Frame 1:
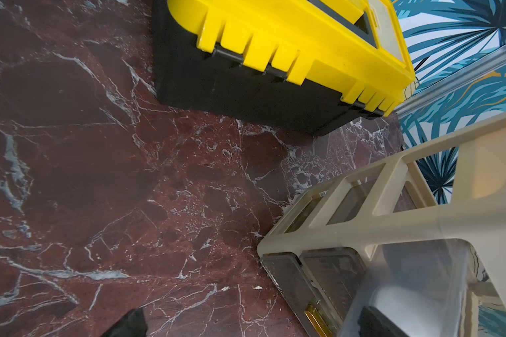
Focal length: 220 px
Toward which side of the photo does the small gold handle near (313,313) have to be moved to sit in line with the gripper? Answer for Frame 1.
Left
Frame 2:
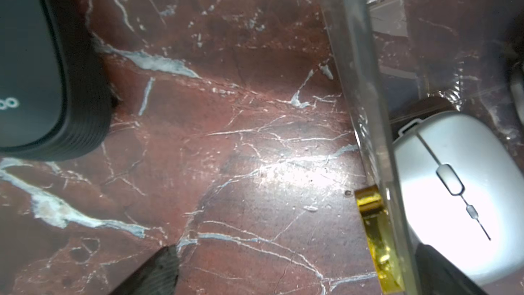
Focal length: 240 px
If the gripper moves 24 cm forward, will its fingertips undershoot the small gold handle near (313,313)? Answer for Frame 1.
No
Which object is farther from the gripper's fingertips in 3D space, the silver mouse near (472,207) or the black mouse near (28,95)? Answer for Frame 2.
The black mouse
